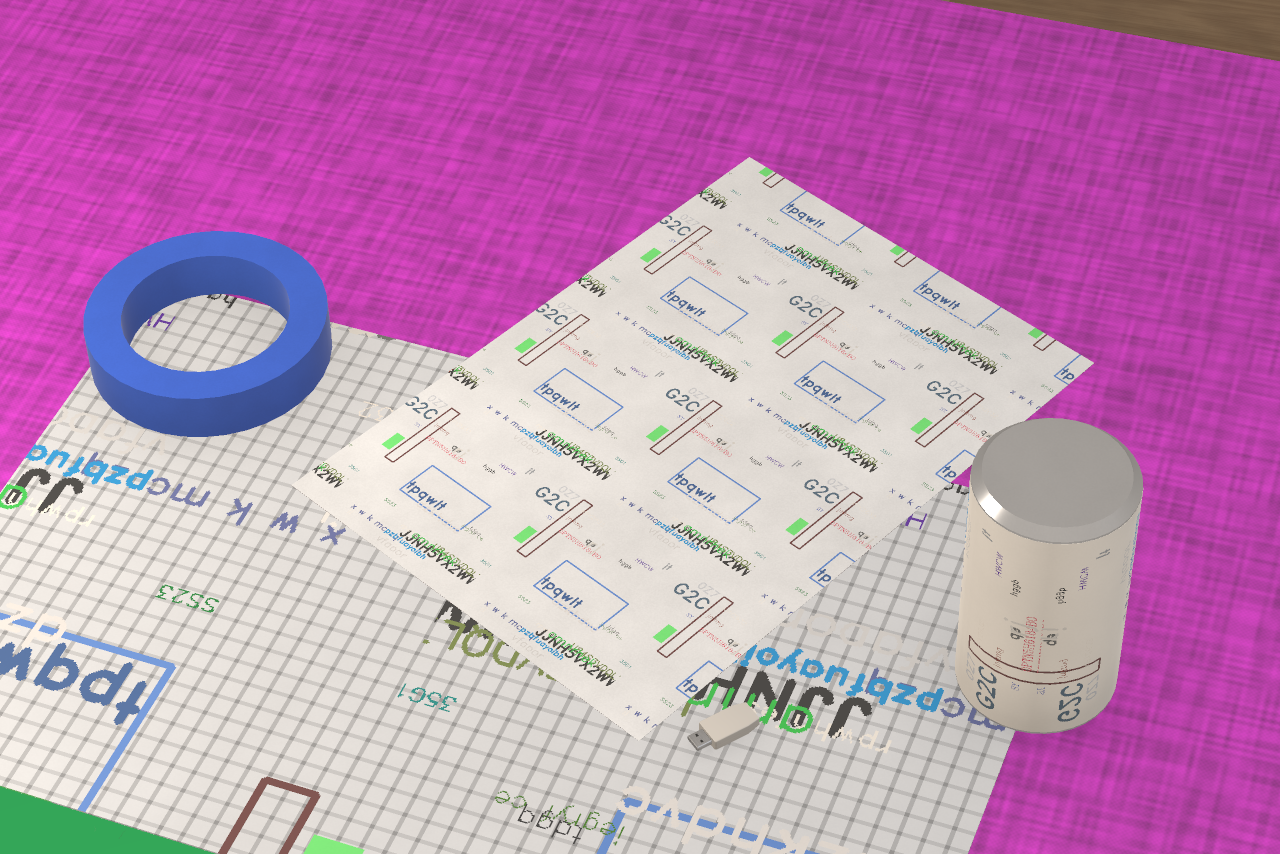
Please verify whether the lens is less than 2 m from the surface at [616, 591]. -> yes
Give me the direct distance from the surface at [499, 422] to the plug near [724, 727]. Measure in meters. Just the number. -> 0.20
Along the viewing direction, how far away is the plug near [724, 727] (meters)? Just the number. -> 1.29
Checking: how far is the can near [1046, 573] from the surface at [1079, 363] (meters)? Just the number. -> 0.24
Taking the can near [1046, 573] as the closer one, how much farther is the surface at [499, 422] (meters)? Just the number. -> 0.20
How far off is the surface at [971, 572] from whoever took this picture (meters)? Just the number. -> 1.25
Find the distance between the surface at [801, 386] and the camera. Measure in meters. Just the number. -> 1.43
